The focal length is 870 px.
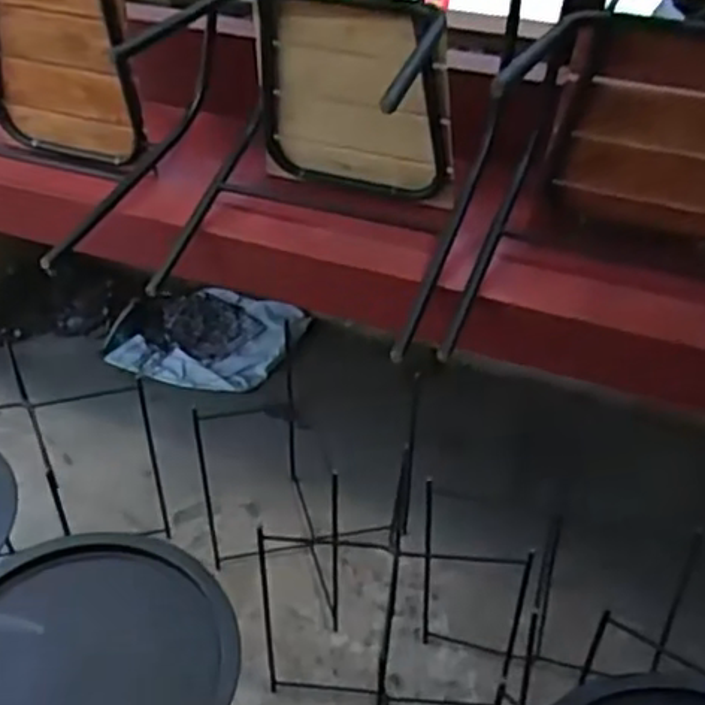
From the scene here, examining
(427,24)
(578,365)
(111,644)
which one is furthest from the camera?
(578,365)

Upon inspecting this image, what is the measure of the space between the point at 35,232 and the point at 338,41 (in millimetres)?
1056

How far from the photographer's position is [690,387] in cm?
183.2

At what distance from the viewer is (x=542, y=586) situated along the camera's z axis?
187.9cm

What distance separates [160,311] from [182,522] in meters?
0.924

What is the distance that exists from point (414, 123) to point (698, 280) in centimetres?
62.6

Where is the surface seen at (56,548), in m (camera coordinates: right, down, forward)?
(-0.481, 0.319, 1.367)

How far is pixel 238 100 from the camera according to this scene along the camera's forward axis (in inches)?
79.65

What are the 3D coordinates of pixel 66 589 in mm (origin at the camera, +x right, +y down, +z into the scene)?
(-445, 369, 1309)

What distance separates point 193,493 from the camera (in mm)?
2099

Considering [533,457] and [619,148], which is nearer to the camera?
[619,148]

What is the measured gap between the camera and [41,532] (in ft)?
6.834

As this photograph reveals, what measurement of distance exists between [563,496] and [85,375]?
136.2 cm

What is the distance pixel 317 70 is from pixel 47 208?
91.1 centimetres

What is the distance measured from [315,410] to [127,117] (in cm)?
77.5

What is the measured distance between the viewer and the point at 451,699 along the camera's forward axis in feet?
5.853

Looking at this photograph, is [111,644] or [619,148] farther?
[619,148]

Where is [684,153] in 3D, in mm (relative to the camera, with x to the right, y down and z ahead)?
(572, -342, 1558)

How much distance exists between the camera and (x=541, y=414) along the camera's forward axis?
1.927 m

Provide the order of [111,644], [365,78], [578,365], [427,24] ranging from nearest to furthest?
[111,644] < [427,24] < [365,78] < [578,365]

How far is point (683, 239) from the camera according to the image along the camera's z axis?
1.690m

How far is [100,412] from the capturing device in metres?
2.058

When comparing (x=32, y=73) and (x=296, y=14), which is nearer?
(x=296, y=14)
